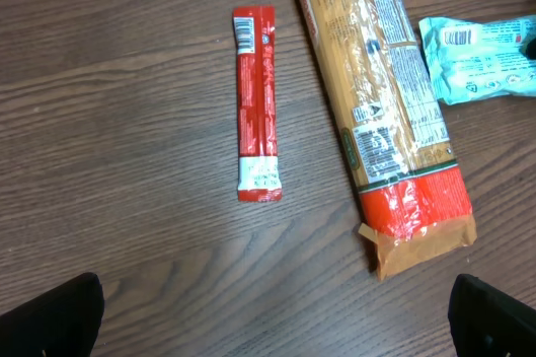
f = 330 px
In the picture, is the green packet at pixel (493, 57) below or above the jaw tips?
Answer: The green packet at pixel (493, 57) appears above the jaw tips in the picture.
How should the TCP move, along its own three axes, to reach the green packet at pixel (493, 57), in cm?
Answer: Estimate: 18.5 cm to the right, 4.1 cm up and 21.6 cm forward.
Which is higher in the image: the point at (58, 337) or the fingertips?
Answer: The fingertips are higher in the image.
